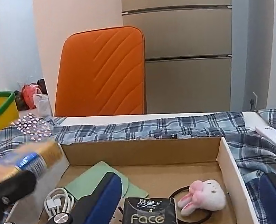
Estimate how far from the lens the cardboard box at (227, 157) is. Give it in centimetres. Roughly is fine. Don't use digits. twenty-three centimetres
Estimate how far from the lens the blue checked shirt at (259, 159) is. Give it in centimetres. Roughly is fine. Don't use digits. twenty-five centimetres
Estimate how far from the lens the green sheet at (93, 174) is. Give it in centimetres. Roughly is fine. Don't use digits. twenty-eight centimetres
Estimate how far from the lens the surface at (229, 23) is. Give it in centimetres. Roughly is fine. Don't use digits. eighty-seven centimetres
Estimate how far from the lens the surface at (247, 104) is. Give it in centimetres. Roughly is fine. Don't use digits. one hundred forty-five centimetres
